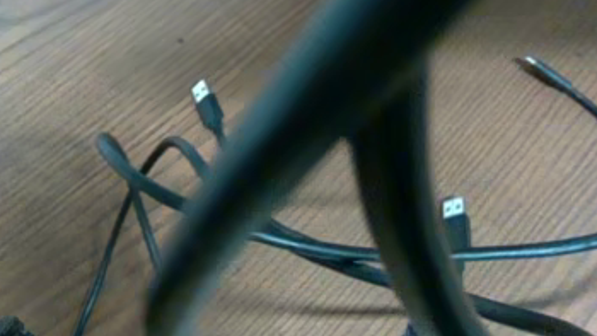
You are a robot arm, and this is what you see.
nearest to cam (the spot at pixel (x=67, y=280)|the spot at pixel (x=468, y=106)): the spot at pixel (x=67, y=280)
the spot at pixel (x=193, y=328) depth estimate: 294 mm
camera depth of the spot at pixel (x=510, y=236): 334 mm
